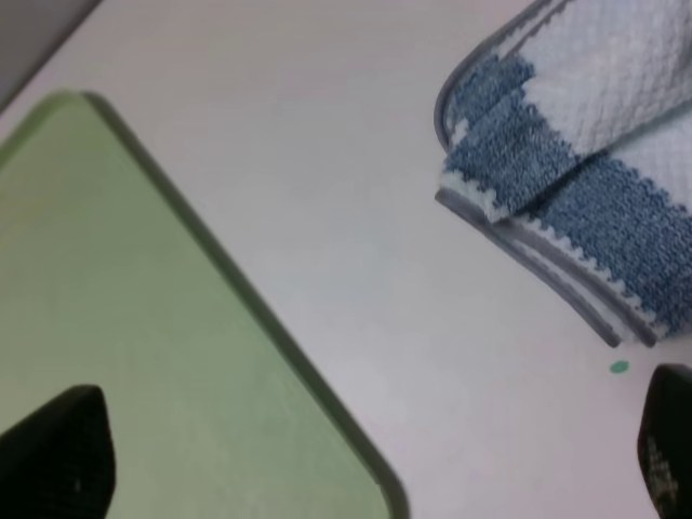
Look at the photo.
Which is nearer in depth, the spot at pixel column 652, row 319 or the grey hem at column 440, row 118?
The spot at pixel column 652, row 319.
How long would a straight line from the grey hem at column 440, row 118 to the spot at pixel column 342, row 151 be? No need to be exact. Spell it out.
Sixty-five millimetres.
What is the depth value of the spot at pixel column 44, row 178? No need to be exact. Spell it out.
Five hundred twelve millimetres.
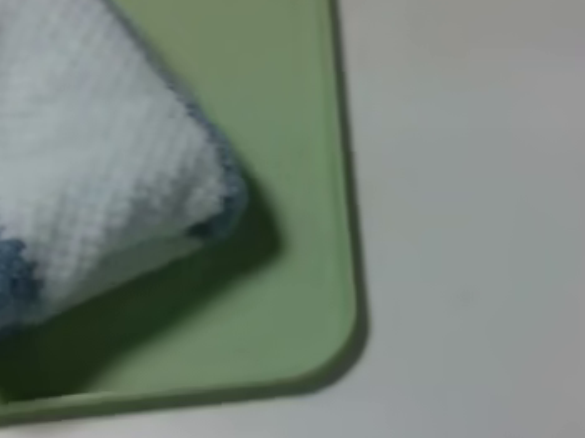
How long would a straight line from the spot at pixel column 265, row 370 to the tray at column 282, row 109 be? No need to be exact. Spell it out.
One hundred forty-six millimetres.
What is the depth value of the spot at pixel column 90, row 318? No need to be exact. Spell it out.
Four hundred eighty-four millimetres.
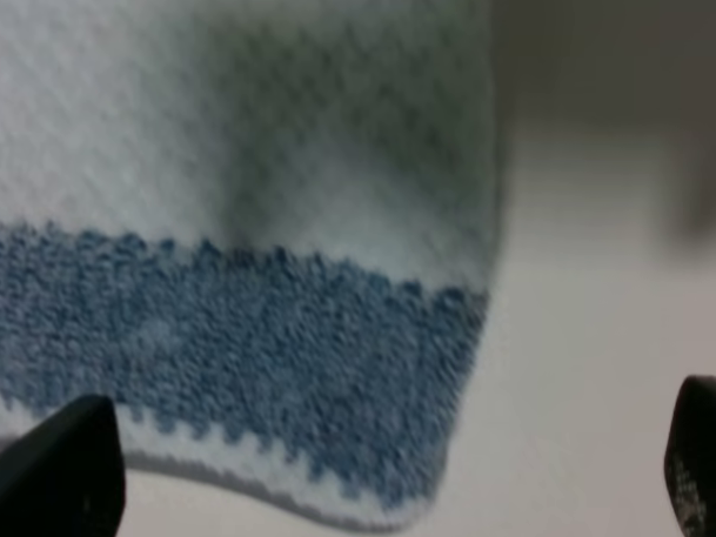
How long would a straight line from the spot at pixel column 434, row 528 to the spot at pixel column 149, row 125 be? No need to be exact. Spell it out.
One hundred thirty-six millimetres.
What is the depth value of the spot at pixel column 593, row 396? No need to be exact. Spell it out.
One hundred eighty-eight millimetres.
